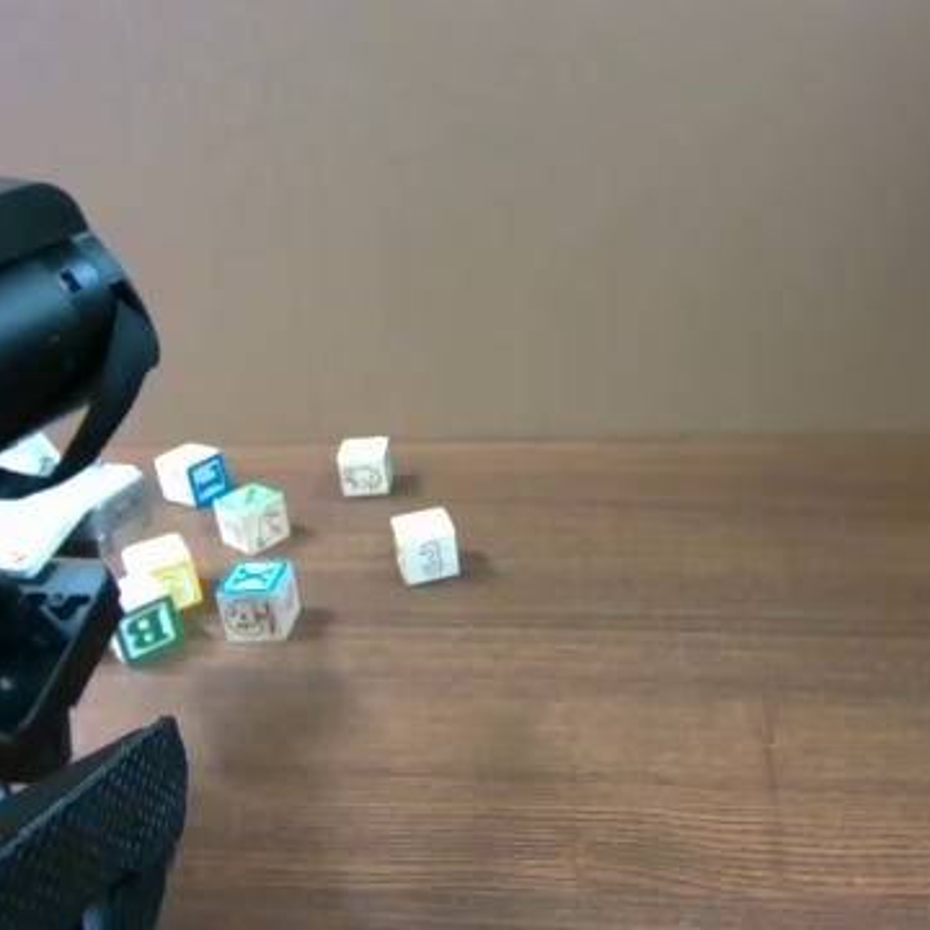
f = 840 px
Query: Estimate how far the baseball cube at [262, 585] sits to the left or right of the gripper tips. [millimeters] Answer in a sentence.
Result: With respect to the gripper tips, the lateral displacement of the baseball cube at [262, 585] is 163 millimeters left.
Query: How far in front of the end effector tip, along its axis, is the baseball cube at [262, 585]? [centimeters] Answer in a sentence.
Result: The axial distance from the jaws to the baseball cube at [262, 585] is 27.7 centimeters.
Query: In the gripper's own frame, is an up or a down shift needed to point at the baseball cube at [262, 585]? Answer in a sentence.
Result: In the gripper's frame, the vertical direction toward the baseball cube at [262, 585] is down.
